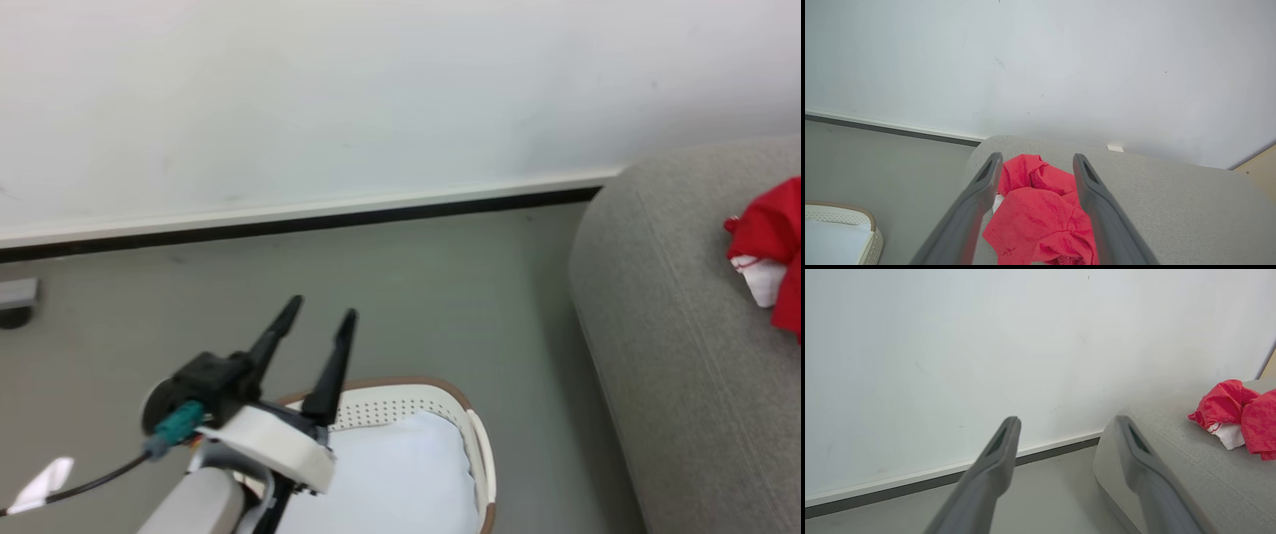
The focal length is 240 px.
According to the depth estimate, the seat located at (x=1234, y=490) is 35.3cm from the camera.
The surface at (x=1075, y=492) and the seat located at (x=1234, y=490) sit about 45.7cm from each other.
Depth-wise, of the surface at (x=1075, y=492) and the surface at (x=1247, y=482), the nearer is the surface at (x=1247, y=482).
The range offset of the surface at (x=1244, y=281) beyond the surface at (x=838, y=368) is 36.5cm.
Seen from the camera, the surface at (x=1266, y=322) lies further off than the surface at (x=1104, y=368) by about 30.1cm.
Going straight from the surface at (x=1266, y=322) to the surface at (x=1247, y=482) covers 122.0cm.
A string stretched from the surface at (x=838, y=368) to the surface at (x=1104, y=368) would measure 68.0cm.
